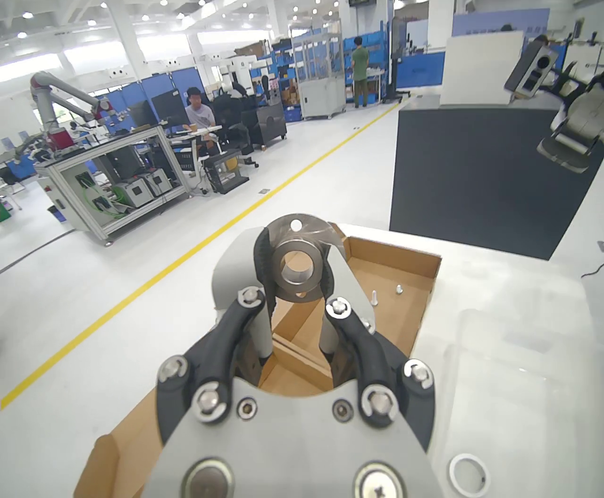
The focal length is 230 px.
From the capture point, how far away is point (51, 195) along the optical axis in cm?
216.6

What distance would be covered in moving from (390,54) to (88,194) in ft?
21.967

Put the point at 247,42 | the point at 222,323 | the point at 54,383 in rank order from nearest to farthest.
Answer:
the point at 222,323
the point at 54,383
the point at 247,42

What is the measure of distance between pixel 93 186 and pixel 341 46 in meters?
5.832

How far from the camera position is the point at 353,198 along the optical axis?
7.422ft

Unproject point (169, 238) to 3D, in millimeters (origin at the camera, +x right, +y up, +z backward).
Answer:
(-1275, 135, -2267)

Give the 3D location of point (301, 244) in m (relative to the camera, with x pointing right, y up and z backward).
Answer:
(0.004, 0.004, -0.123)

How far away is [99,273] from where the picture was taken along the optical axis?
2017 mm

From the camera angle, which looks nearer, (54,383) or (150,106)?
(54,383)

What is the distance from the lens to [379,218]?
1.926 m

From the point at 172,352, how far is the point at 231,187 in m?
2.267

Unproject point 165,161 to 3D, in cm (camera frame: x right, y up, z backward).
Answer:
(-167.7, 118.6, -287.5)

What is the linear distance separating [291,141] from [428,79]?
13.327 ft

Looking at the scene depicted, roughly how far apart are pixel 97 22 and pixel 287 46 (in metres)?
4.292

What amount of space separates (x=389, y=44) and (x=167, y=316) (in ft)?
23.017

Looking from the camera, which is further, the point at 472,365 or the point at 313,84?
the point at 313,84

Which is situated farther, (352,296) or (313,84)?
(313,84)

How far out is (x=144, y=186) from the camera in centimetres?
257.2

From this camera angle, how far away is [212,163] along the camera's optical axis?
276.6 cm

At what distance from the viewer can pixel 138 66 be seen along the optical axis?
467.6cm

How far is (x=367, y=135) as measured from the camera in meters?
3.865

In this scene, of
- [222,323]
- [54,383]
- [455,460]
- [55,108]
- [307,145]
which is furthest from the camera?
[307,145]

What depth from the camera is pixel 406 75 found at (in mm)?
5442
